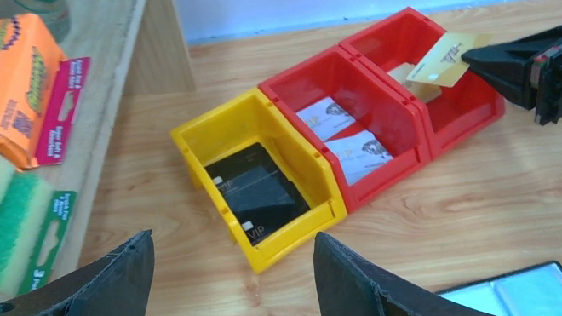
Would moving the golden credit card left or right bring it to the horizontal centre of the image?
left
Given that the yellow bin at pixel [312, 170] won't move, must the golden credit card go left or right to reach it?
left
